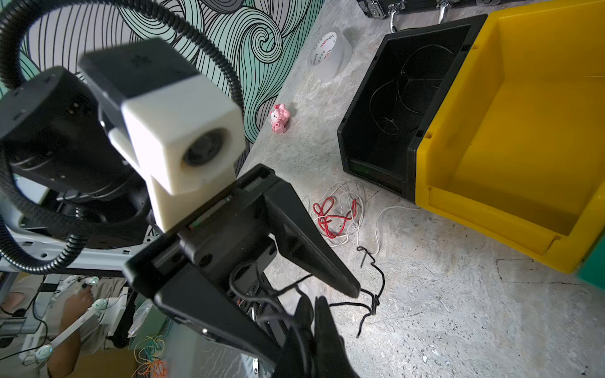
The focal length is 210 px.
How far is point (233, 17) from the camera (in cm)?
58.4
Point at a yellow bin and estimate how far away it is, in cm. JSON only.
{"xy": [511, 166], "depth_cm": 21.3}
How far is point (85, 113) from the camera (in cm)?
11.8
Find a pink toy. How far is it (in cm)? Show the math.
Pixel: (280, 114)
Edges: (280, 104), (280, 132)
Size in the image = 132 − 104 = 28 px
Real size ≈ 6.8 cm
Distance from the camera = focal length × real size ÷ size in the image = 210 × 6.8 ÷ 28 = 51.0 cm
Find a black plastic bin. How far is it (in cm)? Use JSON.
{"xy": [417, 63], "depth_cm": 29.6}
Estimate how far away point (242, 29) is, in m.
0.606
